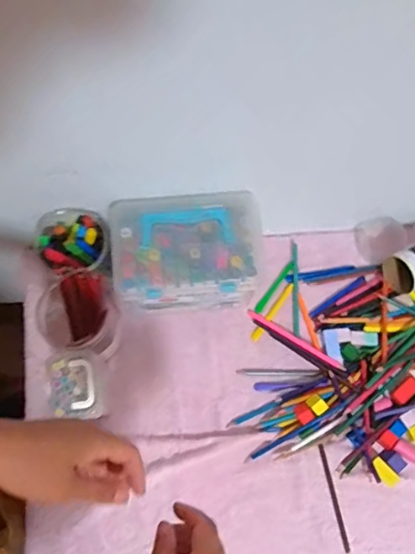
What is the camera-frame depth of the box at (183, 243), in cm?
73.6
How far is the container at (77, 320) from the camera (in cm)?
72.5
